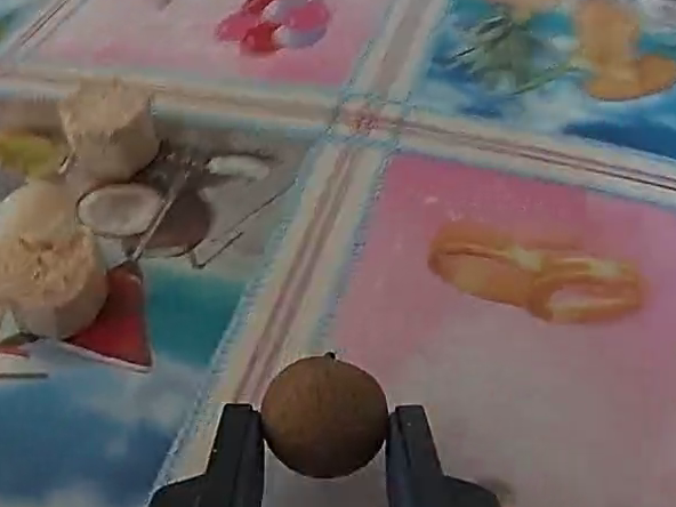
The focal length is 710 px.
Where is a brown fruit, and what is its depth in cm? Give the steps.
Position in the image: (321, 407)
Edges: (297, 472), (350, 365)
Size in the image = sqrt((350 - 297)^2 + (472 - 365)^2) = 119 px
True size ≈ 2.1 cm
Depth = focal length * true size / size in the image = 710 * 2.1 / 119 = 12.5 cm
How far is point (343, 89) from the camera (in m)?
0.21
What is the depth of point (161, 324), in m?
0.16
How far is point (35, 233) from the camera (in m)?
0.16
